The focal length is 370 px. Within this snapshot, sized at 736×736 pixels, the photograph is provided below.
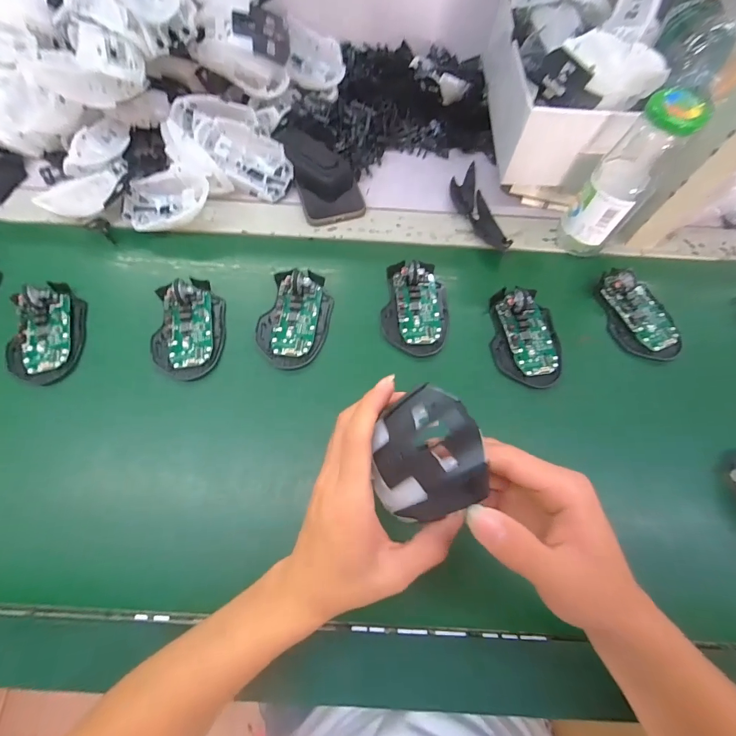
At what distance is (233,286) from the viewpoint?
0.43 meters

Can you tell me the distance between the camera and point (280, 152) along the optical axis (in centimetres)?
46.3

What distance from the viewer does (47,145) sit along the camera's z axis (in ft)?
1.57

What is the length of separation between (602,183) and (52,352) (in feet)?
2.02

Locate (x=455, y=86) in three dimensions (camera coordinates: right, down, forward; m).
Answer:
(0.112, -0.360, 0.478)

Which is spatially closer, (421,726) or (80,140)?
(421,726)

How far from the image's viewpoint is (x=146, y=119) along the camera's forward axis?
464 mm

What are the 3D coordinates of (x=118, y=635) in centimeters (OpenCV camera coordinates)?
(-25.3, 27.1, 37.9)

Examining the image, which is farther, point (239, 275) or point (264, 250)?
point (264, 250)

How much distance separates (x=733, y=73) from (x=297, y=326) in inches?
18.88

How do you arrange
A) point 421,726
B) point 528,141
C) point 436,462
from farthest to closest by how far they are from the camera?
point 528,141 → point 421,726 → point 436,462

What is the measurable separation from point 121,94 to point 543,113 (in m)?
0.45

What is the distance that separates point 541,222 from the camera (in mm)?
476

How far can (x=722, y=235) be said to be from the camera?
0.48 metres

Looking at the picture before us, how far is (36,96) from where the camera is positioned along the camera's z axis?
43.4 cm

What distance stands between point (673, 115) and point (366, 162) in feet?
1.04

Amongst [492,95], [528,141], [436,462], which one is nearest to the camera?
[436,462]

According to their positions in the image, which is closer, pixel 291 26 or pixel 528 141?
pixel 528 141

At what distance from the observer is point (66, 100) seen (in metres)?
0.43

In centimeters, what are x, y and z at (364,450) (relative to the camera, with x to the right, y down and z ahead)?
(-0.2, 5.0, 22.8)

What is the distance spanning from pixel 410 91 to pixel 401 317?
0.35 metres

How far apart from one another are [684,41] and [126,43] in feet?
1.82

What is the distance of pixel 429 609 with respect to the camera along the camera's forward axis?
0.39 metres
